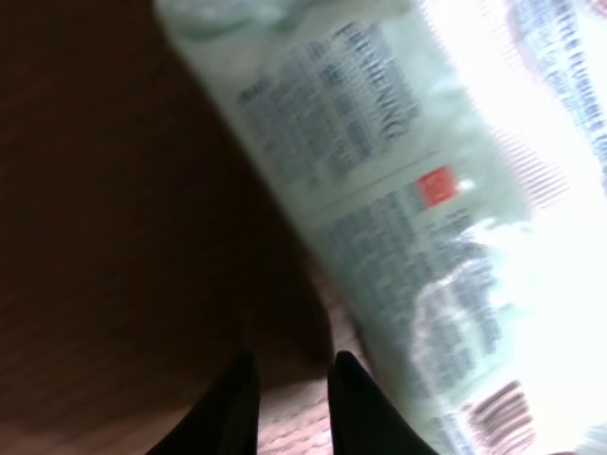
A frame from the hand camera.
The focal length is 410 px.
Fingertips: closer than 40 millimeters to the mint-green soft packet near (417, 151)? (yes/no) No
